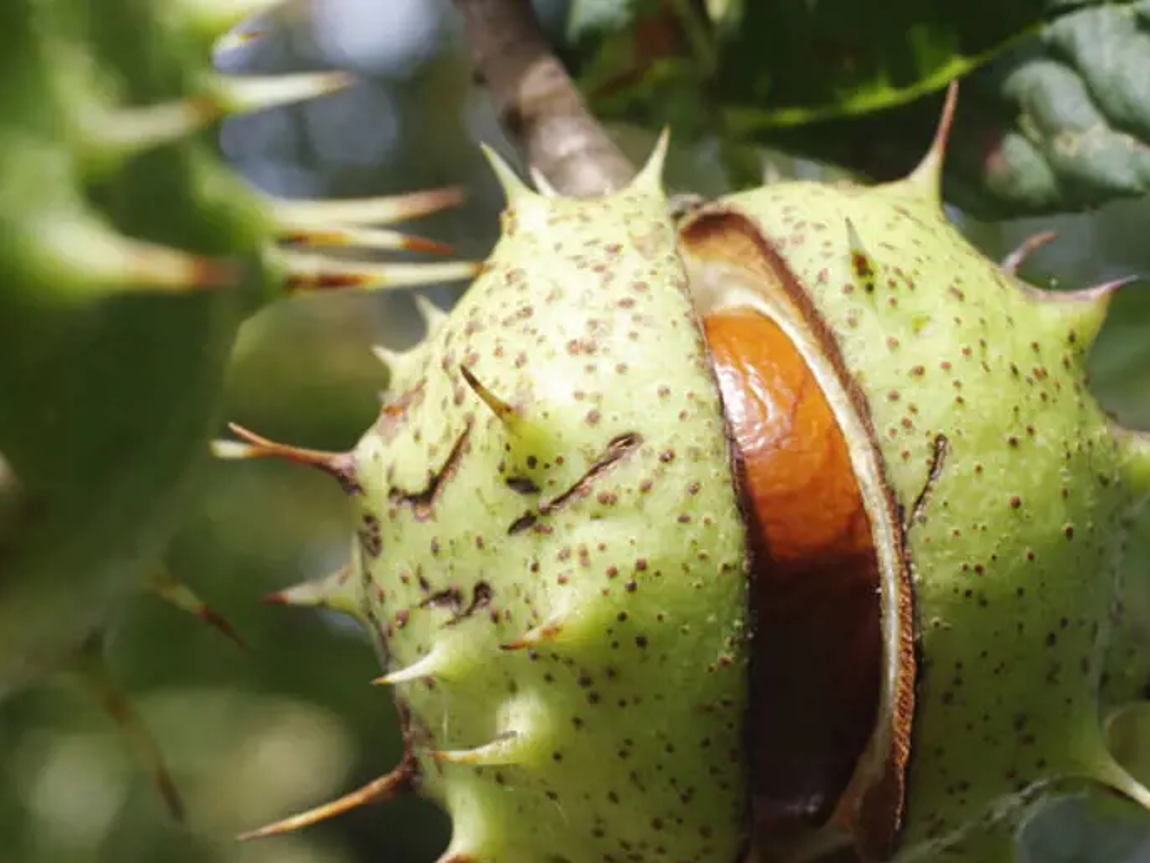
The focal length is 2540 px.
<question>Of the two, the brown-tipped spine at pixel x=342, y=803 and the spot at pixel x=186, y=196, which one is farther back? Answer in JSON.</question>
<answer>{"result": "brown-tipped spine at pixel x=342, y=803"}</answer>
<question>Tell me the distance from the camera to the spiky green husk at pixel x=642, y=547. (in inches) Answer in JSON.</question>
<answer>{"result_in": 5.9}</answer>
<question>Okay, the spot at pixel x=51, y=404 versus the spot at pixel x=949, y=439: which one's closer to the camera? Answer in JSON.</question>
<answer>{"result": "spot at pixel x=51, y=404"}</answer>
